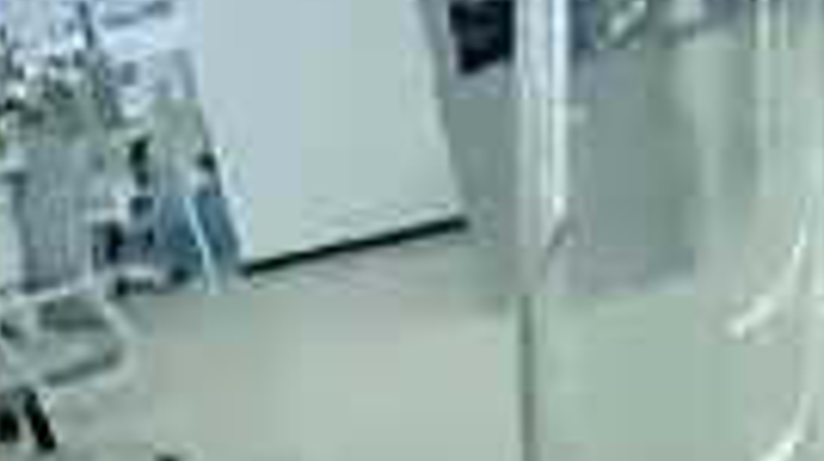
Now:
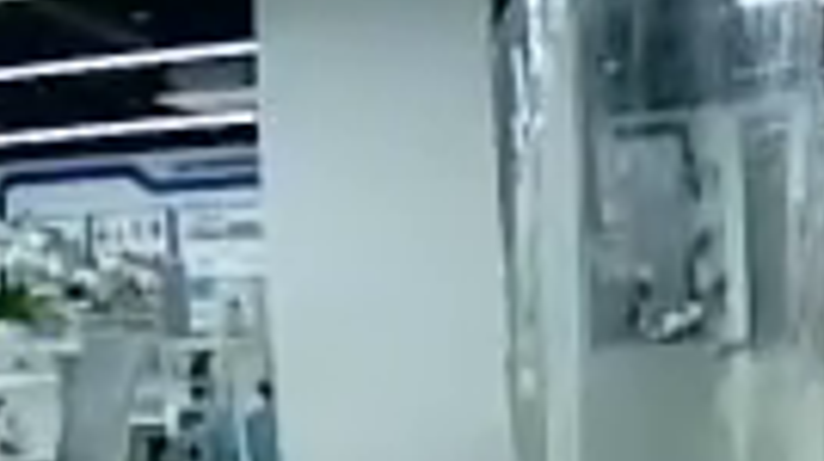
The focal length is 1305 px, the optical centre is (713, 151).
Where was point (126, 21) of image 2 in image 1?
out of view
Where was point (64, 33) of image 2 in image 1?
out of view
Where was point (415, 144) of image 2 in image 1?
out of view
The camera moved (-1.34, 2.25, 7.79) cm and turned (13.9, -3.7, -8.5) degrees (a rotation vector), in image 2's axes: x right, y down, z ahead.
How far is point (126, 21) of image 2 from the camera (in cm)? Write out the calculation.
Match in image 1: out of view, so can't triangulate
Depth ≈ 555.1 cm
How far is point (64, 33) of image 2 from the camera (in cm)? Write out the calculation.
Match in image 1: out of view, so can't triangulate
Depth ≈ 553.4 cm
